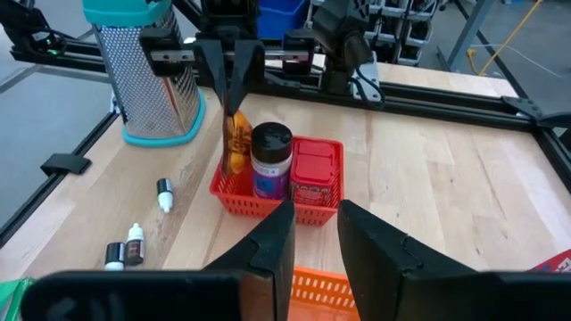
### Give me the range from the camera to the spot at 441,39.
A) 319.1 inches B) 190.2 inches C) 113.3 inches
C

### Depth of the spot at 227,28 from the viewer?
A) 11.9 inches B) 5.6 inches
A

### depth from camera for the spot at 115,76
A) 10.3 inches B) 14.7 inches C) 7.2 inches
B

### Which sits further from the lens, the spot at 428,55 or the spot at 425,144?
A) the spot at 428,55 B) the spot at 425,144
A

